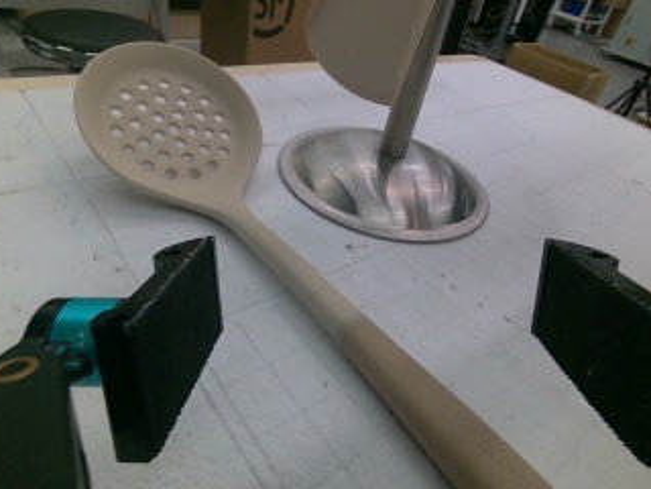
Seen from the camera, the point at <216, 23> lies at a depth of 168.8 cm.
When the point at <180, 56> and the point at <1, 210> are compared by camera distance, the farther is the point at <180, 56>.
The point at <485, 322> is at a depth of 21.6 cm.
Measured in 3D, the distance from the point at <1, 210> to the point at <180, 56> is 13.3 cm.
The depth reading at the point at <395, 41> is 23.6 cm.
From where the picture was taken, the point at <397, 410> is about 16.3 cm away.
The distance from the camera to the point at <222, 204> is 24.0 cm.
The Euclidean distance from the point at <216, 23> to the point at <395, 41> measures 168.8 cm.
